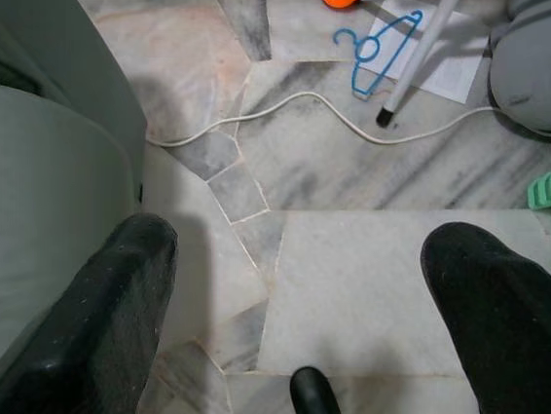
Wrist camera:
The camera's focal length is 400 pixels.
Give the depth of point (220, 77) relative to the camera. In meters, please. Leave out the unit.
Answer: 0.831
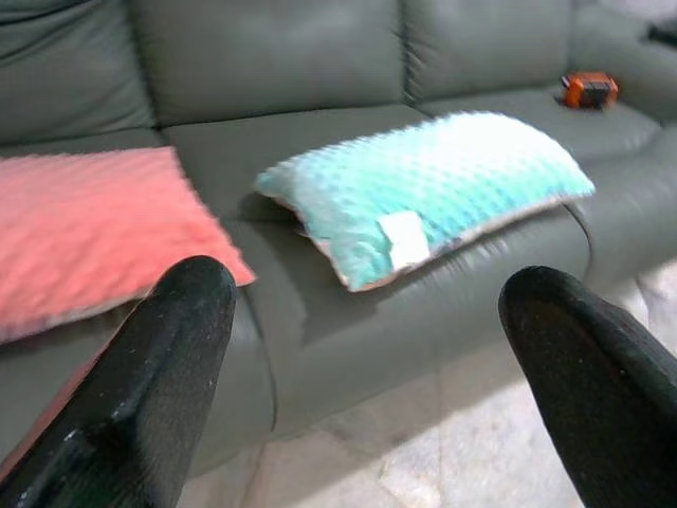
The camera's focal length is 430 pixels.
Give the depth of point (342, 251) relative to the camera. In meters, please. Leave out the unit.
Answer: 0.485
